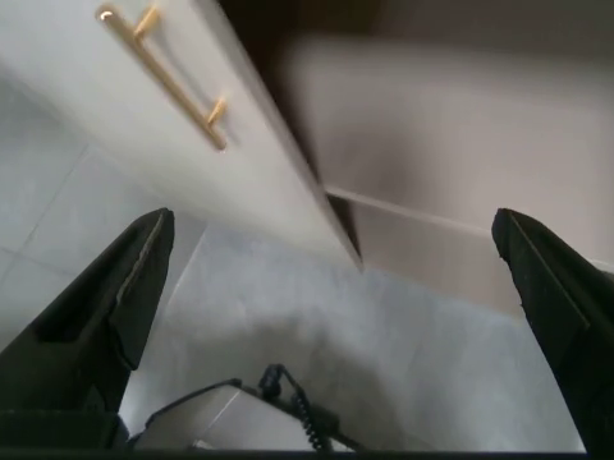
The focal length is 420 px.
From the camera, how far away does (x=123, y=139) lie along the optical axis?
1.802ft

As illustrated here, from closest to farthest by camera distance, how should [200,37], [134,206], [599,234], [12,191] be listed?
1. [200,37]
2. [599,234]
3. [12,191]
4. [134,206]

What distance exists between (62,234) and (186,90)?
499 mm

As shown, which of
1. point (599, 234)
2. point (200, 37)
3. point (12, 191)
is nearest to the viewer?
point (200, 37)

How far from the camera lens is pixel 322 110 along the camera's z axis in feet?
1.77

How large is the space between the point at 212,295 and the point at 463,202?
0.66m

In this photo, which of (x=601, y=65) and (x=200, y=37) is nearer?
(x=200, y=37)

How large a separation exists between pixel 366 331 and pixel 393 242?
0.20m

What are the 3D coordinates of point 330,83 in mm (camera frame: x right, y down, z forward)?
(31, -192, 550)

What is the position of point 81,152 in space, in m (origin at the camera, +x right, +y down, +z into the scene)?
(-0.362, -0.125, 0.675)

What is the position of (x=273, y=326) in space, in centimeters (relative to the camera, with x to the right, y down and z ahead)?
(-7.0, 20.3, 88.8)

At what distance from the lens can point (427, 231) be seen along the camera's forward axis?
2.384 ft

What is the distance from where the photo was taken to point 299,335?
2.831ft

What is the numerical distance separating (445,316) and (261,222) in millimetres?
389

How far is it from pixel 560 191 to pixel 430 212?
0.424ft

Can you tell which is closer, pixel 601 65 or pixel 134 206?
pixel 601 65

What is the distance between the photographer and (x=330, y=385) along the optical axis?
2.655ft

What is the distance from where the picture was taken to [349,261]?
0.70 m

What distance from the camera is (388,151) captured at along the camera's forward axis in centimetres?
49.6

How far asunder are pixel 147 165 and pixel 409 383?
585mm

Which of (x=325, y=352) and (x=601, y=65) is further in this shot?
(x=325, y=352)

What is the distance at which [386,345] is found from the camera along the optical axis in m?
0.80

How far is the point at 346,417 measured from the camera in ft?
2.56
